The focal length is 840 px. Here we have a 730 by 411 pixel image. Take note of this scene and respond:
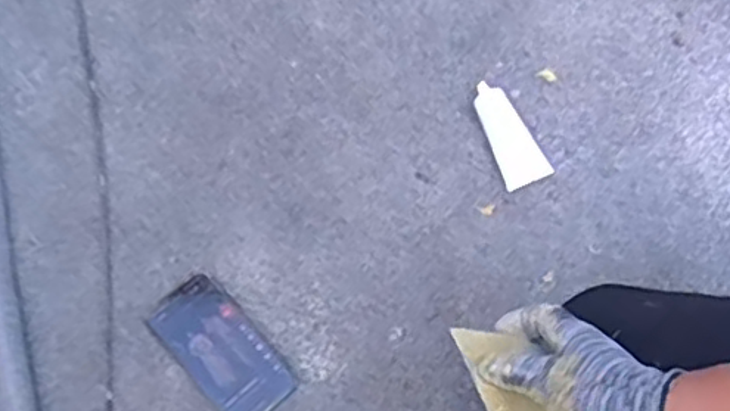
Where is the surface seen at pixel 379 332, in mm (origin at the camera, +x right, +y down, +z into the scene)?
(17, 129, 863)

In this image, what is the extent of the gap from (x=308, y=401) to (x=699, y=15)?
63.7 centimetres

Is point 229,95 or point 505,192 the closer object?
point 505,192

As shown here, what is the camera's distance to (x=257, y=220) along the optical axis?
941mm

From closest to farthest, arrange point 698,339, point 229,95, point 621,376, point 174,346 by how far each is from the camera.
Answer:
1. point 621,376
2. point 698,339
3. point 174,346
4. point 229,95

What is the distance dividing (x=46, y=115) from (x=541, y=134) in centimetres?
58.3

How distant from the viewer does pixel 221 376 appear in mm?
863

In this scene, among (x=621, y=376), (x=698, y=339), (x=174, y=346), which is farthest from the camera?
(x=174, y=346)

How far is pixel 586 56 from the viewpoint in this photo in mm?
963

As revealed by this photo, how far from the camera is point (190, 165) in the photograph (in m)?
0.983

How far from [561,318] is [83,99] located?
701 millimetres

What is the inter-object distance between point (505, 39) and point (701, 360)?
0.530 metres

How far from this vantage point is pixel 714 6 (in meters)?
0.967

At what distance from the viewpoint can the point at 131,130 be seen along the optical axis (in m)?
1.021

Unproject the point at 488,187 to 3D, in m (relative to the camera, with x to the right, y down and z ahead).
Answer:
(0.137, -0.020, 0.907)

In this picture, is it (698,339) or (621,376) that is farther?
(698,339)

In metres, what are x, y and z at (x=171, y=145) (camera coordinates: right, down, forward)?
(-0.215, -0.070, 1.001)

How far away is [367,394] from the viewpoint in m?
0.840

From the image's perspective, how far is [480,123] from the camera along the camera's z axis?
933 mm

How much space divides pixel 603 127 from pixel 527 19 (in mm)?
175

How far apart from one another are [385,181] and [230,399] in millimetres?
276

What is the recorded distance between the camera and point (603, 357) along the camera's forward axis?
518 millimetres
